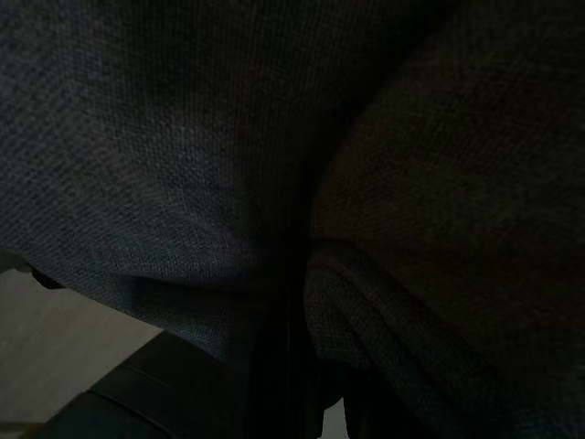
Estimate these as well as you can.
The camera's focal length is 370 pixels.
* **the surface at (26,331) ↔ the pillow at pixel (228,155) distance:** 1021 millimeters
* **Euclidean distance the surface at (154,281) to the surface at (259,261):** 26 millimeters
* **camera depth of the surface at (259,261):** 82 millimeters
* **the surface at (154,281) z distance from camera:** 87 millimeters
